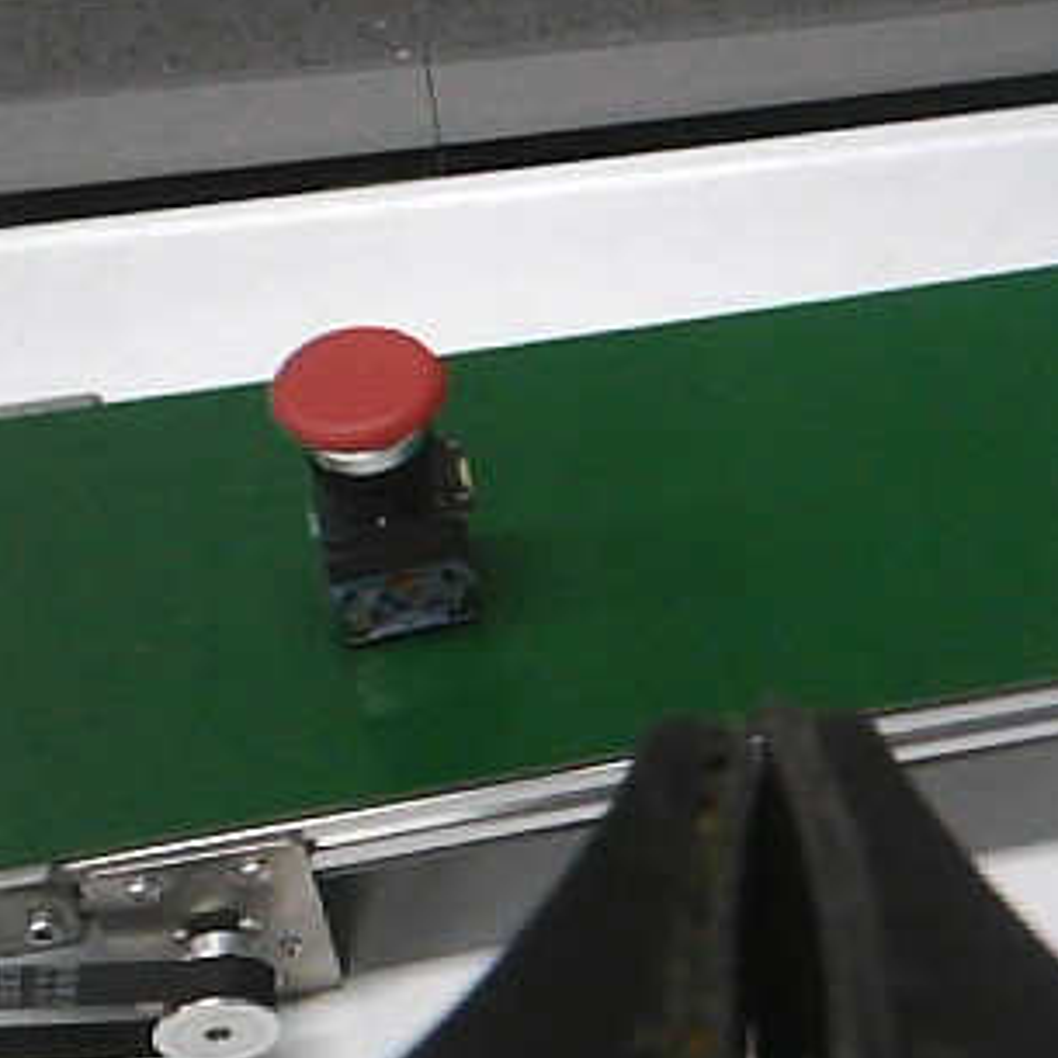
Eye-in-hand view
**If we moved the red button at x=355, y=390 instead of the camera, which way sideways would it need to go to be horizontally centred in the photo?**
right

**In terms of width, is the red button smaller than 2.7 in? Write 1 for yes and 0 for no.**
1

